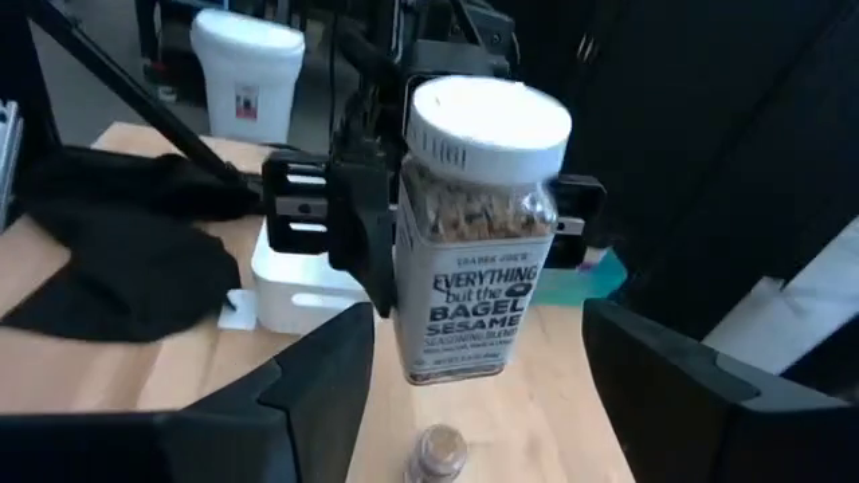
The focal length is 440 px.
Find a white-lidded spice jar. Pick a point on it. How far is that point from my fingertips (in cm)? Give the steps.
Where the fingertips would meet: at (475, 318), depth ≈ 10.9 cm
White-lidded spice jar: at (487, 134), depth ≈ 11.3 cm
Ahead = object depth - fingertip depth = 11.3 - 10.9 = 0.4 cm
Right of the fingertips ≈ 0.4 cm
Down from the fingertips ≈ -4.7 cm
Straight-line distance = √(ahead² + right² + down²) = √(0.4² + 0.4² + (-4.7)²) = 4.7 cm
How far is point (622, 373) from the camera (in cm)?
8.4
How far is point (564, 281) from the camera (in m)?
0.57
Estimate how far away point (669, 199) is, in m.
1.43
